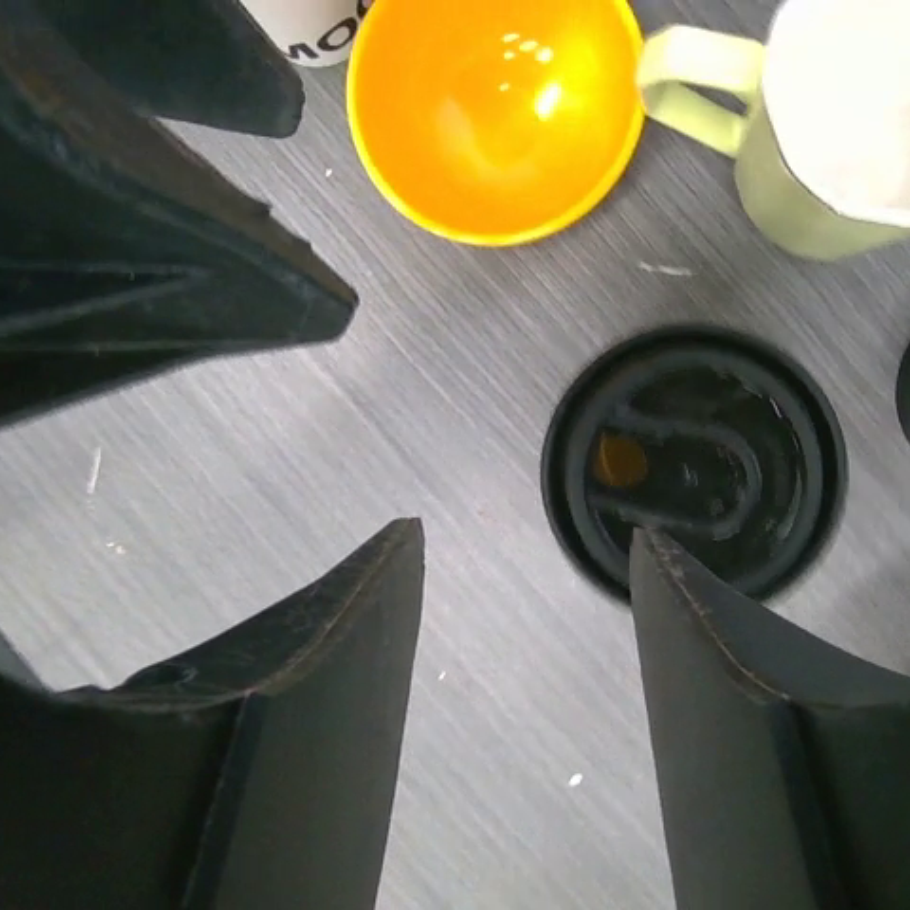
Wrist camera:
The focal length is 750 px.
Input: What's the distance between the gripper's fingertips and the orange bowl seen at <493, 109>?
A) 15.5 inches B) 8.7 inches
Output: B
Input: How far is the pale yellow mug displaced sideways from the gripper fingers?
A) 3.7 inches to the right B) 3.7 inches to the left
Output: A
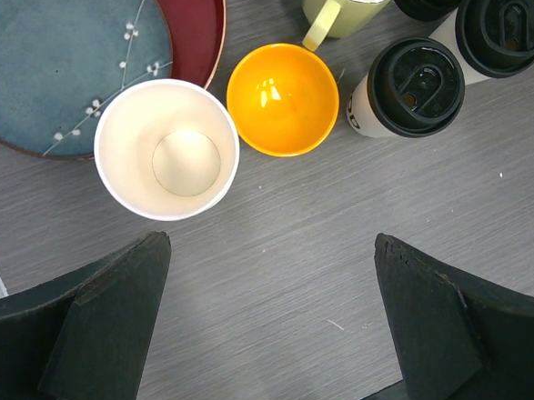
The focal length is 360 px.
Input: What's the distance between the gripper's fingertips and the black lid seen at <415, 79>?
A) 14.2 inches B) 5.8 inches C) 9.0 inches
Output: C
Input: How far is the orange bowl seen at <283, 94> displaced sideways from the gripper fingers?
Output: 0.4 inches to the right
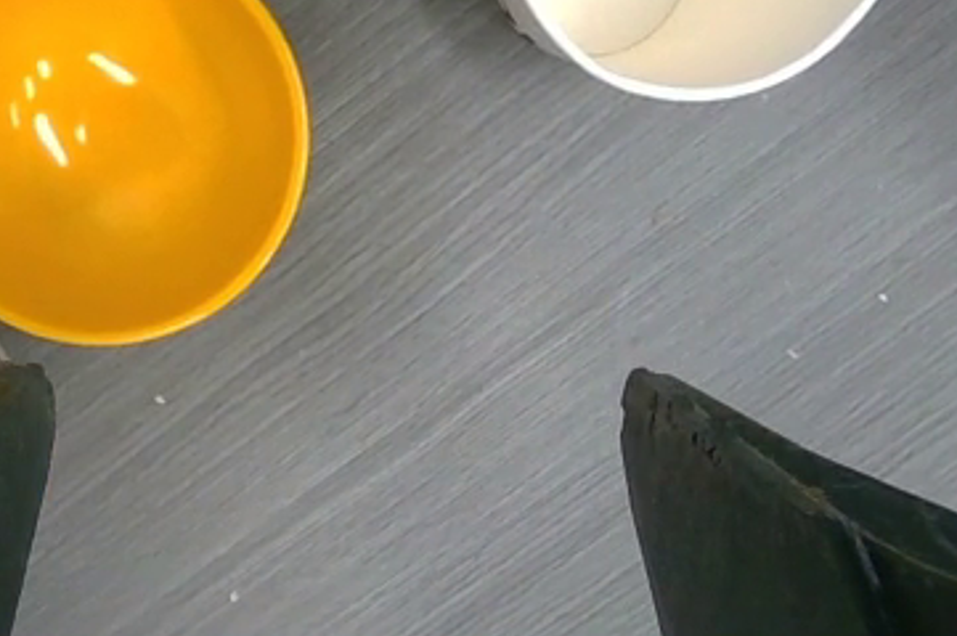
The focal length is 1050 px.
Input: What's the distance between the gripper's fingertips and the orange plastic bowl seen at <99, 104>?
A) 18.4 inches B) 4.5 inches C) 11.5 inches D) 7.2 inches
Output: D
